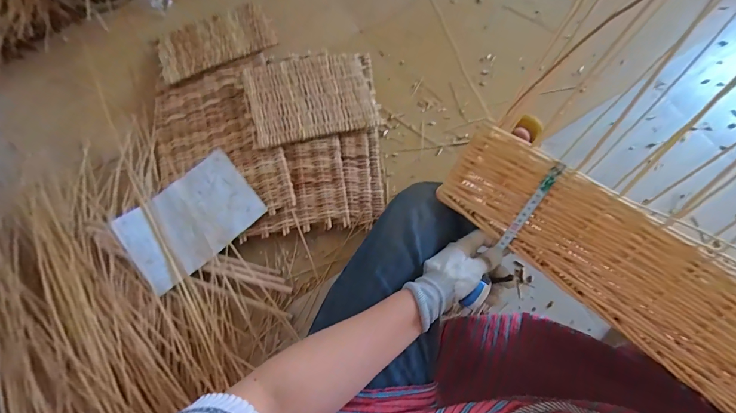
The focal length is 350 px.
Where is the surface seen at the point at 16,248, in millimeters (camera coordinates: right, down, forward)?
(-837, 100, 830)

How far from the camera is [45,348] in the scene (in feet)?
2.34

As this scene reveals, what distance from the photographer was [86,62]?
101.5cm

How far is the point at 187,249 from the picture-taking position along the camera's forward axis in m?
0.83

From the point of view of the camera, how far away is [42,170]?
0.92m

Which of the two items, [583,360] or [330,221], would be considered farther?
[330,221]

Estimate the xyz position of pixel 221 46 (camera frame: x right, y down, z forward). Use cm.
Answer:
(-41.6, -45.5, 98.9)

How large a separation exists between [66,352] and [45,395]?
0.286 feet

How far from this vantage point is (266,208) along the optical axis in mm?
840

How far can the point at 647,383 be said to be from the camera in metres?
0.57

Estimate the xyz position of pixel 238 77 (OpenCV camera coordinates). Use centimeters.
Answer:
(-34.7, -34.4, 93.2)

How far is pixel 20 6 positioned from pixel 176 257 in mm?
836

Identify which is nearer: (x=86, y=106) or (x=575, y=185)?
(x=575, y=185)

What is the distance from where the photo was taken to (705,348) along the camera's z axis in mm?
417

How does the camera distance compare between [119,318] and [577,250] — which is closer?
[577,250]

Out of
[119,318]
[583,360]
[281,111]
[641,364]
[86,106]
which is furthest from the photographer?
[86,106]

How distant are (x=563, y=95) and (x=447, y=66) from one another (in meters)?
0.34

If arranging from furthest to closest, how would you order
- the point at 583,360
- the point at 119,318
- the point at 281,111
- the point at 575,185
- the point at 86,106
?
1. the point at 86,106
2. the point at 281,111
3. the point at 119,318
4. the point at 583,360
5. the point at 575,185

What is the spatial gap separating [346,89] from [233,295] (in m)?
0.59

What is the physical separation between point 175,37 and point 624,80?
1289 millimetres

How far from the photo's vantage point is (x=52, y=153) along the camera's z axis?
95.0 centimetres

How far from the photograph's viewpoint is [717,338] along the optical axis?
1.347ft

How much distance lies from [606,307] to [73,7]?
63.17 inches
